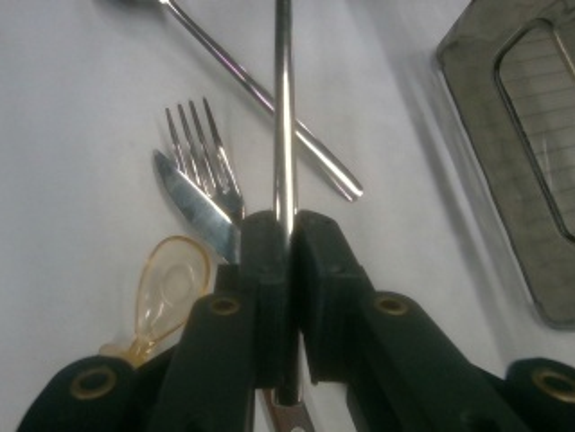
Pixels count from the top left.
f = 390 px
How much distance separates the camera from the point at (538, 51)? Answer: 6.1 inches.
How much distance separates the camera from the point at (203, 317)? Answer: 2.6 inches.
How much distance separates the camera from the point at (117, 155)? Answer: 6.8 inches.
